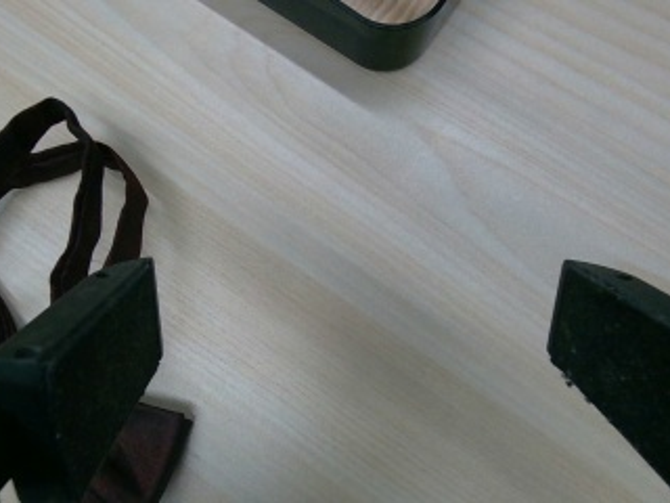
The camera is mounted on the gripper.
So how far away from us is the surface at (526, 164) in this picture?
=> 17.0 cm.
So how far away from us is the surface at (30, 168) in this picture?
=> 16.7 cm.
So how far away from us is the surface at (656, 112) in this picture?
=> 17.2 cm.
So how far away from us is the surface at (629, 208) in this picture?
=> 16.8 cm.
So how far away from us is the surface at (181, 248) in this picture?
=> 16.9 cm.
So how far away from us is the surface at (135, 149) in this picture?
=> 17.4 cm.
